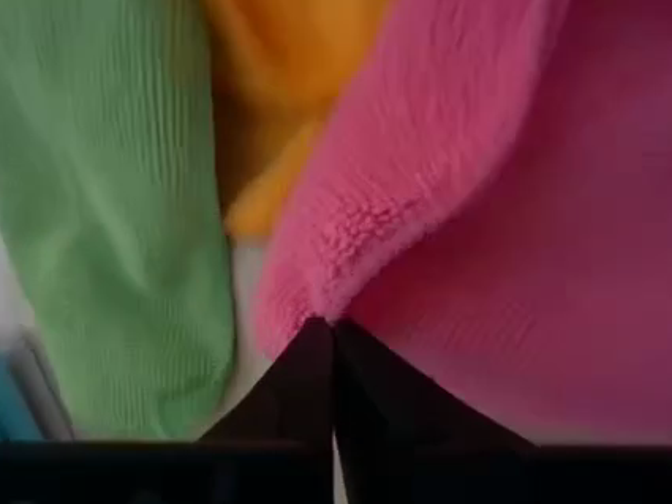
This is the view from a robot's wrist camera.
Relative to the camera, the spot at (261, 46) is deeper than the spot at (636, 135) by 2.8 centimeters.
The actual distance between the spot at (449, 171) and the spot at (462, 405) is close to 4.7 centimeters.
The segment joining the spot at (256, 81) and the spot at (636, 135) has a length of 8.2 centimeters.
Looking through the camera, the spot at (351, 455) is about 8.7 centimeters away.
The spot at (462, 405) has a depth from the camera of 7.0 centimeters.
